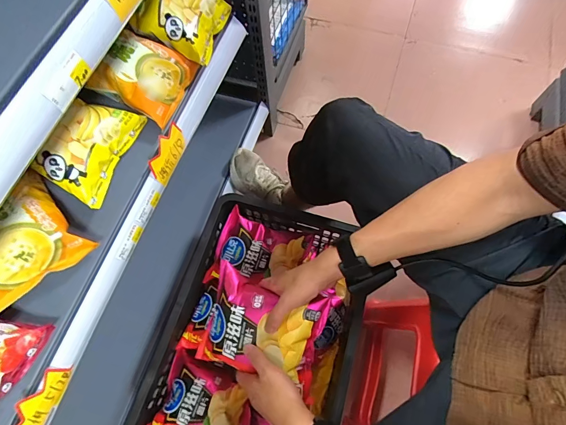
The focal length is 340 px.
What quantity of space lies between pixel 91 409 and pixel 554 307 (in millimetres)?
777

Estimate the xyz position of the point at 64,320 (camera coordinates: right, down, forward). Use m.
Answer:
(-0.304, 0.150, 0.480)

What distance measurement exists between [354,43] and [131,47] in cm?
93.9

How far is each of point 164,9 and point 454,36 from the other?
106.9cm

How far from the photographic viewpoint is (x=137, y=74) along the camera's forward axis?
540mm

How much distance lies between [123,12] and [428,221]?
42.6cm

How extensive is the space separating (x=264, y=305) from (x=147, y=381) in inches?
10.90

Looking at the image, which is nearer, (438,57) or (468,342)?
(468,342)

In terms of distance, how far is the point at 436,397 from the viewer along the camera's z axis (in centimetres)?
40.6

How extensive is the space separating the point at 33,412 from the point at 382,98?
4.665 ft

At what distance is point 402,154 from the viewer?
0.453 metres

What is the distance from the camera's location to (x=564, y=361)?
27.7cm

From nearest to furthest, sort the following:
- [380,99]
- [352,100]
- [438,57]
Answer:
1. [352,100]
2. [438,57]
3. [380,99]

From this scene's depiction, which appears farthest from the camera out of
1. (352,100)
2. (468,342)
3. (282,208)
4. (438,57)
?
(438,57)

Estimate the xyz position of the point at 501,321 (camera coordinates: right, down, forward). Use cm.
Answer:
(23.8, 11.8, 37.5)

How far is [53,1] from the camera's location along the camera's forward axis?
605 mm

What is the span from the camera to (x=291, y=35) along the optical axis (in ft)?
3.296

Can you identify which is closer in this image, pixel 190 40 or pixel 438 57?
pixel 190 40

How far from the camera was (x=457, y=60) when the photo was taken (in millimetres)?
1161

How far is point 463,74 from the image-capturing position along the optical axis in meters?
1.141

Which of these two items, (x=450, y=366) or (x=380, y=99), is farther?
(x=380, y=99)

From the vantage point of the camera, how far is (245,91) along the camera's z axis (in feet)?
3.198

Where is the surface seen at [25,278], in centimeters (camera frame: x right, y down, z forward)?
(-32.6, 8.4, 43.7)
